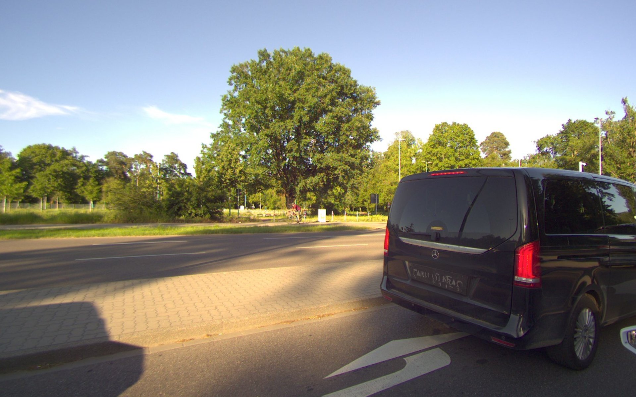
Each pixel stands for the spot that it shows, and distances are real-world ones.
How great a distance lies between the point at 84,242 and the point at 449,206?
11676 mm

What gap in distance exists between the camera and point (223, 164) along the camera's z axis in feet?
89.3

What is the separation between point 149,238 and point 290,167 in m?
27.4

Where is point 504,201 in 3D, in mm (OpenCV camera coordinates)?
(1596, 8, 2827)

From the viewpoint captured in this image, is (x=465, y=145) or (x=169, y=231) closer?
(x=169, y=231)

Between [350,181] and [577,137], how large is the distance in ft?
191

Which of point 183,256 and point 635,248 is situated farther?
point 183,256

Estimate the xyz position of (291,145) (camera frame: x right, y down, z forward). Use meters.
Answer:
(-3.04, -5.56, 34.07)

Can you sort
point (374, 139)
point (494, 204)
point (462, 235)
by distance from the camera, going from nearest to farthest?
point (494, 204)
point (462, 235)
point (374, 139)

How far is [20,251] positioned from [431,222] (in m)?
10.3

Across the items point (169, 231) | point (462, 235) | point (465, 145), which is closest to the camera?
point (462, 235)

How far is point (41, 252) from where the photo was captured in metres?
8.39

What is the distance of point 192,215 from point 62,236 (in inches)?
458

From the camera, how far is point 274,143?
3928 centimetres

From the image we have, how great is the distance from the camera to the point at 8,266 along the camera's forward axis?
661 cm

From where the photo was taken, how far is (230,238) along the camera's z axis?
12787 mm

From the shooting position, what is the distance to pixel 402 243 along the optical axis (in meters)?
3.67

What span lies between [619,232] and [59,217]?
25500 mm

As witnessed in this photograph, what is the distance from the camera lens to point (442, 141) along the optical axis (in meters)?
78.7

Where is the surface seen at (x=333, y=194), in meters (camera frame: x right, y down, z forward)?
(1.89, -0.86, 45.94)

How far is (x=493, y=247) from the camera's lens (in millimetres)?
2823

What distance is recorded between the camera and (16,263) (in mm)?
7003

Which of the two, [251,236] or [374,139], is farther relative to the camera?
[374,139]
